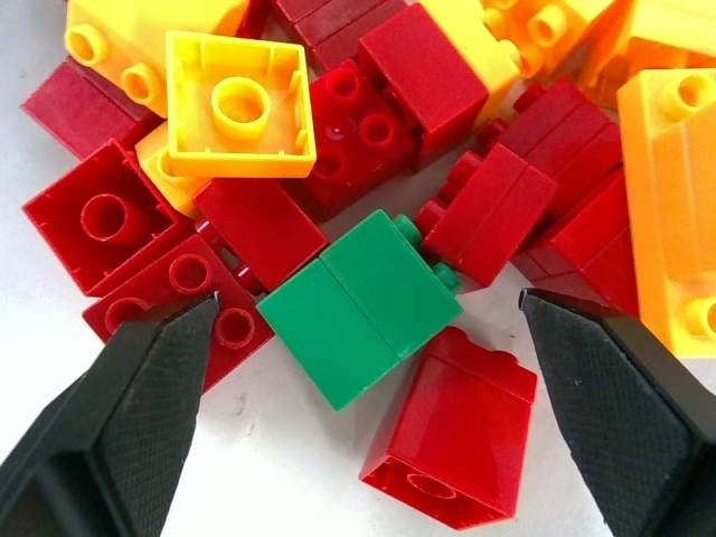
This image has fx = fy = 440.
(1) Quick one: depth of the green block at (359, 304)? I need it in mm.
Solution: 101 mm from the camera.
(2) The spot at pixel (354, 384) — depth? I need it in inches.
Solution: 3.9 in, roughly.
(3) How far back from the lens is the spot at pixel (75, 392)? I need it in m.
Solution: Approximately 0.063 m.
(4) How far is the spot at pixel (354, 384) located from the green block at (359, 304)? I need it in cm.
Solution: I'd say 1.8 cm.
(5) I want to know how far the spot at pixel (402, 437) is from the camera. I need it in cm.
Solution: 10.1 cm, roughly.
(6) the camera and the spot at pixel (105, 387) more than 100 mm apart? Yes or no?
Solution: No
